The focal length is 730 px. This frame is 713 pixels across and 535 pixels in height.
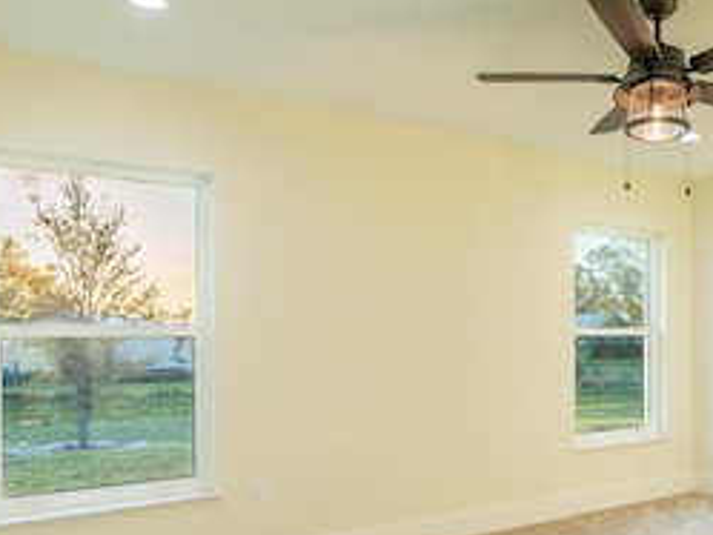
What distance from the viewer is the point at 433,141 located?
4.53 metres

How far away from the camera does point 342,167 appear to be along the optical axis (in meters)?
4.30

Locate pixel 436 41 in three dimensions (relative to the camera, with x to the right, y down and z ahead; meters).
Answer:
(0.37, -0.94, 3.17)

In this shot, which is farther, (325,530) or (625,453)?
(625,453)

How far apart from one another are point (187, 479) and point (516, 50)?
8.69 ft

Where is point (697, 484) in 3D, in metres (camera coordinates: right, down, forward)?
(2.63, 1.69, 5.08)

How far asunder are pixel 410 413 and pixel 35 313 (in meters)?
1.90

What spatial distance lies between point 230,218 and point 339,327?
0.79 meters

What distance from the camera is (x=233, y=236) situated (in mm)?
4050

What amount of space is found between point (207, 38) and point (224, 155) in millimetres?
761

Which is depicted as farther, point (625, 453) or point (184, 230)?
point (625, 453)

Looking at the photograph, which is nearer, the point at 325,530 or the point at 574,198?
the point at 325,530

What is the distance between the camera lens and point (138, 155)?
3.92 meters

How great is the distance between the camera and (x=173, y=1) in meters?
3.09

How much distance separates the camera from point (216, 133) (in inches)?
160

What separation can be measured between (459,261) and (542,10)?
6.64ft

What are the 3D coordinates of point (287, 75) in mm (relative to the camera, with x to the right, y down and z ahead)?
(-257, -893, 3783)

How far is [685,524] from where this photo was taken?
4.16m

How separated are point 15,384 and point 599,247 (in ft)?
11.8

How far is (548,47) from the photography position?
3.07 meters

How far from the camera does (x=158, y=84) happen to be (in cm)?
397
